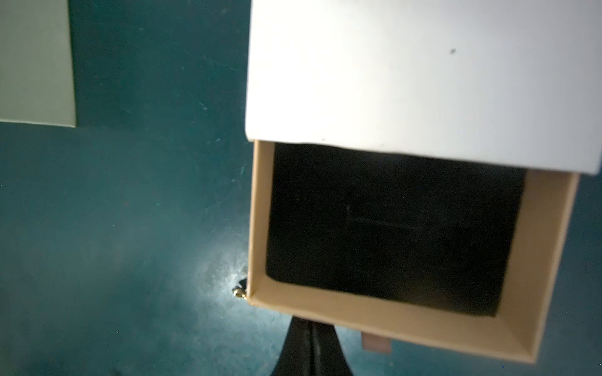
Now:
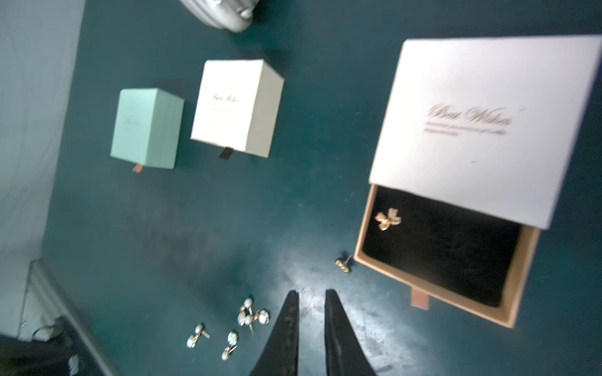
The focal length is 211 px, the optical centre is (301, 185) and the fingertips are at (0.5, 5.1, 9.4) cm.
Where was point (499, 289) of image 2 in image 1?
[496, 287]
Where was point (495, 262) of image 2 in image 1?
[488, 243]
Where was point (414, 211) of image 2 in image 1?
[347, 181]
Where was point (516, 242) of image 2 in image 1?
[520, 201]
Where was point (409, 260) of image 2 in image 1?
[348, 272]
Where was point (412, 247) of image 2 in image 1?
[350, 246]
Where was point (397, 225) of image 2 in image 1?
[319, 214]
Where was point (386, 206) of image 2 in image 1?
[293, 181]
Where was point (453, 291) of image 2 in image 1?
[424, 306]
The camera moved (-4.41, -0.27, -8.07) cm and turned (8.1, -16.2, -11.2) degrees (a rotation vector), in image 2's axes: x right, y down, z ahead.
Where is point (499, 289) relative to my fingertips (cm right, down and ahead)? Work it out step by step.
Same point in image 1: (496, 287)
Lens distortion: small
With the camera's turn undone = (496, 287) rotated by (-8.1, 16.2, 11.2) degrees = (647, 451)
Disparity in y = 451 - 289 = 162 px
Pixels from centre = 451 - 185 = 266 px
Depth = (focal length * move down - pixels from centre * move ahead) / disparity = (211 * (-0.27) - 266 * (-8.07)) / 162 = (-56.97 - (-2146.62)) / 162 = 2089.65 / 162 = 12.9 cm
Right of the camera: about 12.1 cm
Down from the camera: about 5.9 cm
From the fingertips = (right, down, depth) - fingertips = (12.1, 5.9, 12.9) - (0.5, 5.1, 9.4) = (11.6, 0.8, 3.5) cm
Would closing now pinch that exact spot? no
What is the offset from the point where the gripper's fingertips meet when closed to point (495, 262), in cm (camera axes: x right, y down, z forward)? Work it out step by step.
Same point in image 1: (488, 243)
Lens distortion: small
With the camera's turn undone = (488, 243) rotated by (-8.1, 16.2, 11.2) degrees = (632, 371)
Disparity in x = 632 - 495 = 137 px
Pixels from centre = 632 - 301 = 331 px
Depth = (focal length * move right - pixels from centre * move ahead) / disparity = (211 * (-4.41) - 331 * (-8.07)) / 137 = (-930.51 - (-2671.17)) / 137 = 1740.66 / 137 = 12.7 cm
Right of the camera: about 11.7 cm
Down from the camera: about 4.3 cm
From the fingertips = (right, down, depth) - fingertips = (11.7, 4.3, 12.7) - (0.5, 5.1, 9.4) = (11.2, -0.8, 3.3) cm
Would closing now pinch that exact spot? no
